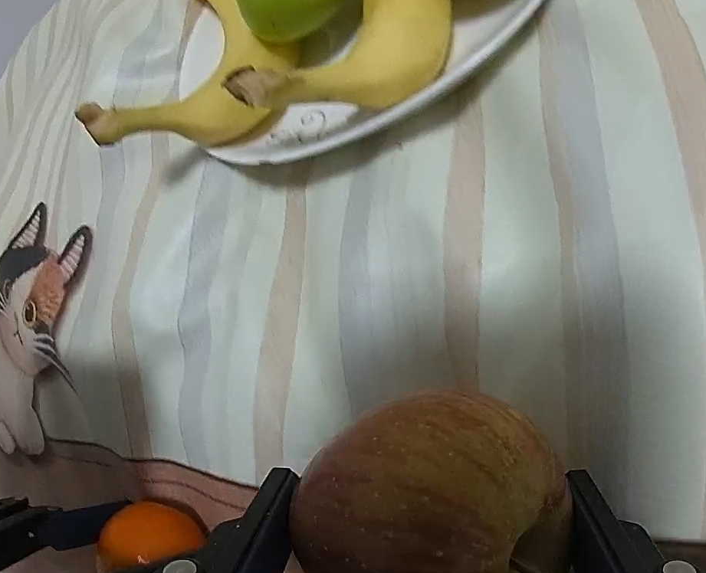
Relative to the camera, the spot at pixel (323, 501) sits at a depth of 81 mm.
The distance between the lens and the spot at pixel (370, 381) is 152 mm.
Looking at the spot at pixel (123, 147) and the spot at pixel (441, 374), what sits nearer the lens is the spot at pixel (441, 374).
Measured from the camera, the closer of the spot at pixel (71, 482) and the spot at pixel (563, 285) is the spot at pixel (563, 285).
From where the picture was taken, the spot at pixel (477, 302) is about 139 mm away.
